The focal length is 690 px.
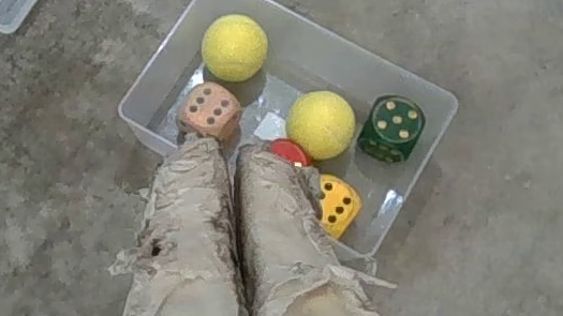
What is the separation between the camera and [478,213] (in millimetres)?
696

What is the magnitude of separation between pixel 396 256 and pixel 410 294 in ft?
0.121

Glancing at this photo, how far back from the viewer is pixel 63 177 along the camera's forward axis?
0.660m

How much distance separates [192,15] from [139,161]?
15.3cm

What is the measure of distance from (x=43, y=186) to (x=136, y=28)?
19.6 centimetres

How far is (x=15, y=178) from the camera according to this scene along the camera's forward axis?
2.146ft

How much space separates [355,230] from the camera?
0.663m

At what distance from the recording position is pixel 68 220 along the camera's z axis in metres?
0.646

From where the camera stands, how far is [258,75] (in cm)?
70.9

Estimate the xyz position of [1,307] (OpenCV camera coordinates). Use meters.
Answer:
(-0.265, 0.142, 0.611)

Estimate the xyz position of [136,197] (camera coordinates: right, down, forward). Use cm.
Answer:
(-14.4, 3.9, 66.3)

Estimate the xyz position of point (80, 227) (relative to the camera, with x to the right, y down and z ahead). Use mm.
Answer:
(-196, 68, 645)

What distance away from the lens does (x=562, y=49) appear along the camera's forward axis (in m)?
0.766

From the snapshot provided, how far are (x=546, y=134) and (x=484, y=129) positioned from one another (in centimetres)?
6.1

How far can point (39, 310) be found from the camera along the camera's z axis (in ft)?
2.015

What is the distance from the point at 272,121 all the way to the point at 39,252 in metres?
0.264

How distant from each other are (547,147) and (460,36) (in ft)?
0.464

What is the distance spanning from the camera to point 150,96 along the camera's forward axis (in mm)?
695
